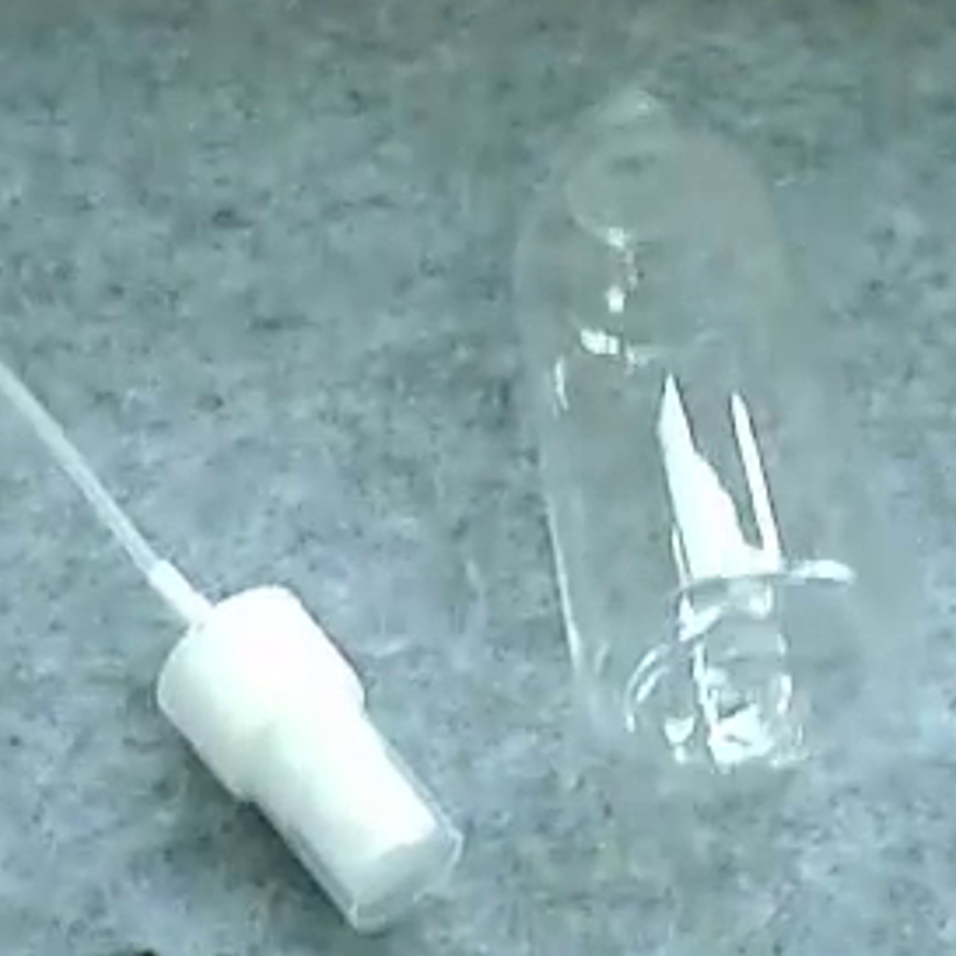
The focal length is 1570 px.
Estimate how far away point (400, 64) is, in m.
0.301
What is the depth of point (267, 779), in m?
0.197
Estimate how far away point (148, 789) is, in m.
0.213
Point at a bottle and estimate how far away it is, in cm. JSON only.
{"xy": [716, 583], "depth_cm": 22.9}
